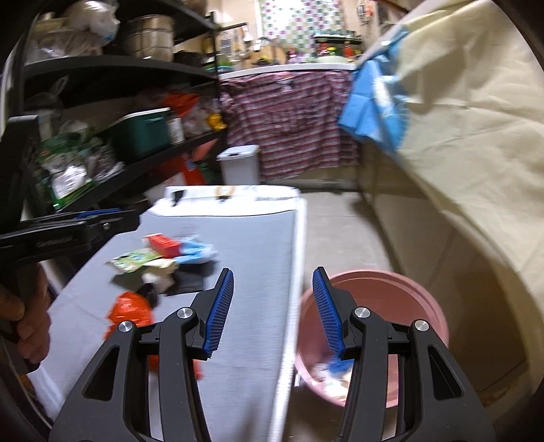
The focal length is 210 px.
Question: closest to cam between the spot at pixel column 233, row 156 and the spot at pixel column 396, row 256? Tell me briefly.
Answer: The closer one is the spot at pixel column 396, row 256.

Question: closest to cam between the spot at pixel column 435, row 329 and the spot at pixel column 351, row 81? Tell me briefly.
Answer: The closer one is the spot at pixel column 435, row 329.

Question: closest to cam between the spot at pixel column 134, row 159 and the spot at pixel column 165, row 304? Tell me briefly.
Answer: The closer one is the spot at pixel column 165, row 304.

Question: Camera distance of the spot at pixel column 296, row 76 in cm? Tell me briefly.
Answer: It's about 97 cm away.

Question: Roughly how far is the spot at pixel column 296, row 76 from the spot at pixel column 165, row 304 in the actual scene in cm? Tell me briefly.
Answer: It's about 122 cm.

Question: From the spot at pixel column 351, row 81, how far is the spot at pixel column 435, row 329 in cm? Tell me briefly.
Answer: 119 cm

